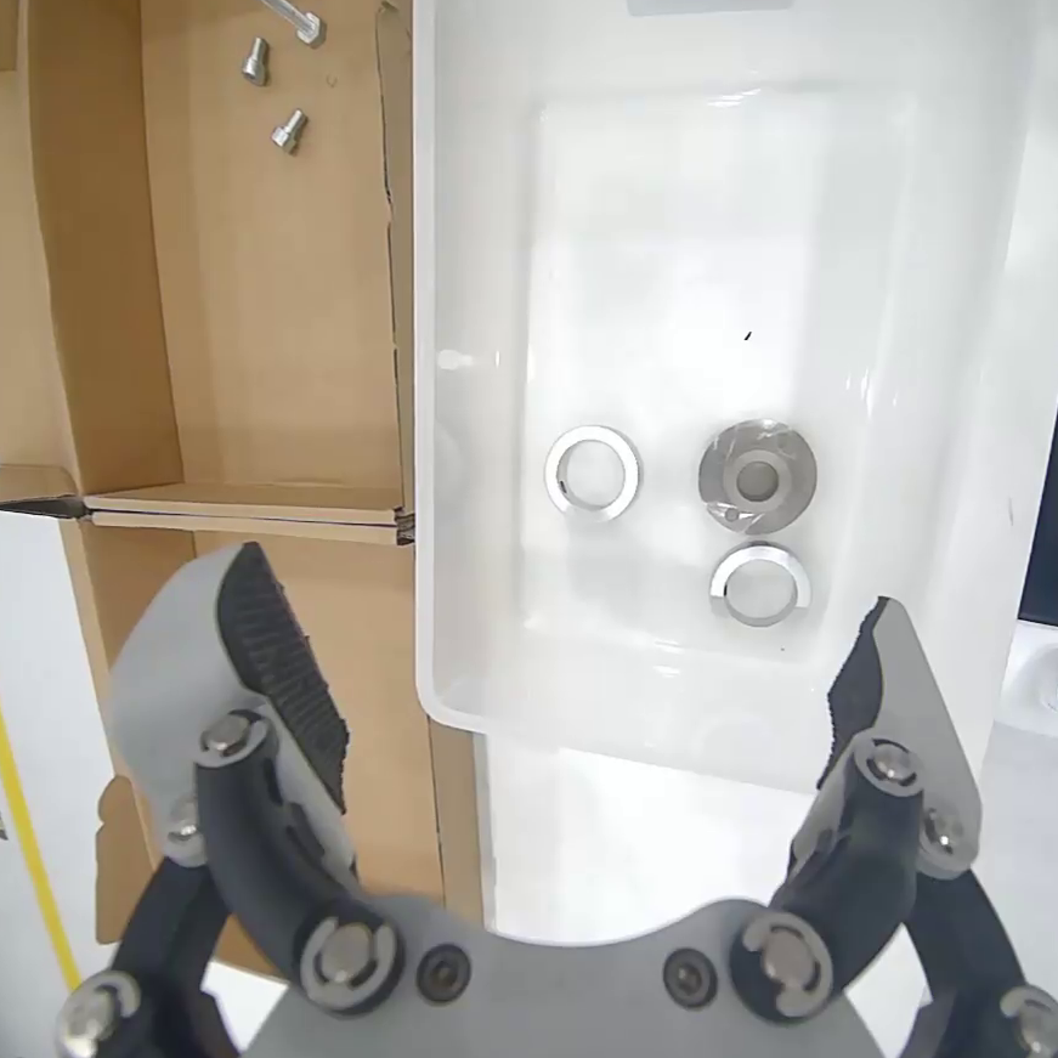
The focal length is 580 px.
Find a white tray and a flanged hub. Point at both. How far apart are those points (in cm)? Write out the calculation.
White tray: pixel (443, 287), depth ≈ 22.5 cm
Flanged hub: pixel (758, 477), depth ≈ 27.2 cm
Offset across the image ≈ 15.4 cm
Depth offset = 27.2 − 22.5 = 4.7 cm
Distance = √(offset across the image² + depth offset²) = √(15.4² + 4.7²) = 16.1 cm
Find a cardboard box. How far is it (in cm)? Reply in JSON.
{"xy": [55, 287], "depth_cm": 30.1}
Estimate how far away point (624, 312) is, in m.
0.288
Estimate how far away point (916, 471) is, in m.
0.273
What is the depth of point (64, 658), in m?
1.519
